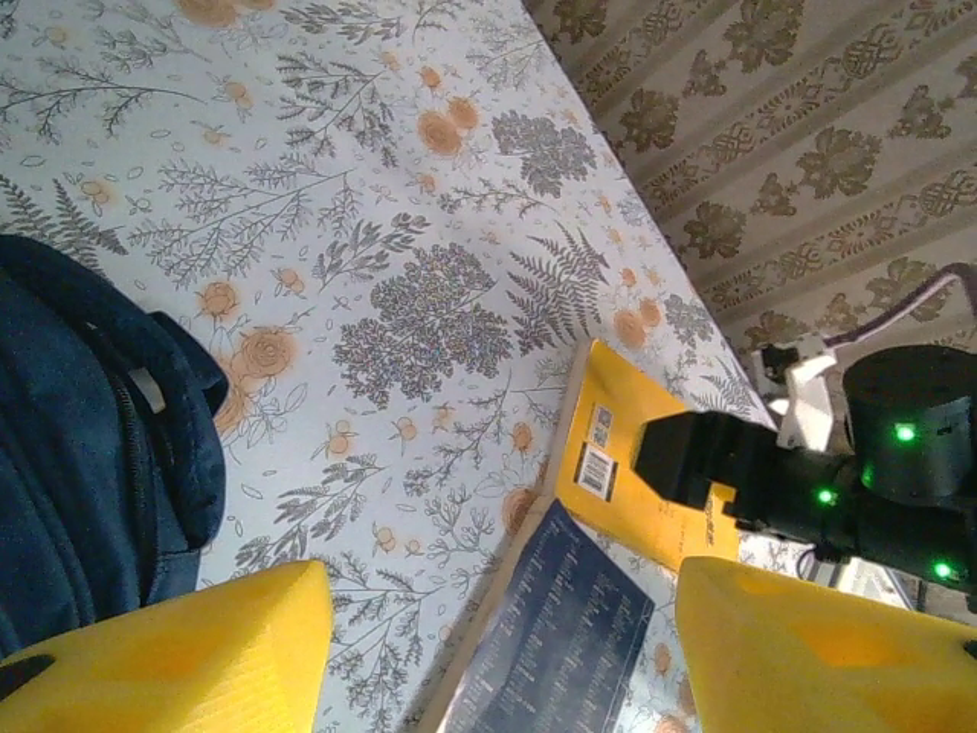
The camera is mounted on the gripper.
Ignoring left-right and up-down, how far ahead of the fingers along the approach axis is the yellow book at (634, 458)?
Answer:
27.0 cm
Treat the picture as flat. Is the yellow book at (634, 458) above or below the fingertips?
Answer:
Above
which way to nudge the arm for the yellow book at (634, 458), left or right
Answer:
Right
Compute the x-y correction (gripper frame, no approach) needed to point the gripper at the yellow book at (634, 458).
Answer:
Right by 9.3 cm / down by 16.2 cm
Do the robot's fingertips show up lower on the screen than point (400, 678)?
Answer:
No
